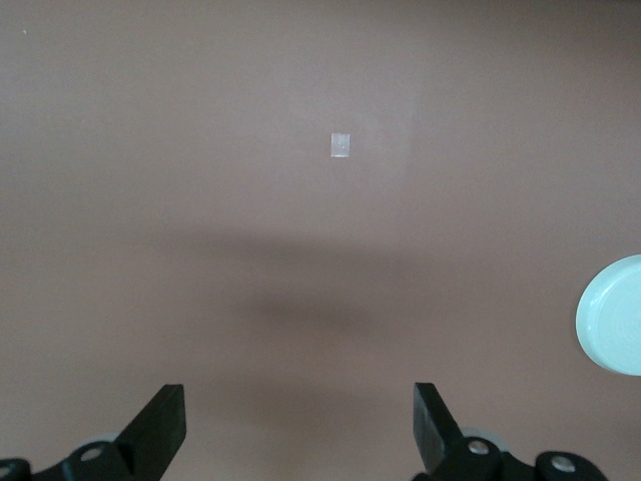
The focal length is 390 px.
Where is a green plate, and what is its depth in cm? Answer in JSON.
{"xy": [616, 316], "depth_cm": 53.0}
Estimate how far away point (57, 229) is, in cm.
53.8
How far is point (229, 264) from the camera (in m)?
0.543
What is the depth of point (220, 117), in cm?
50.9
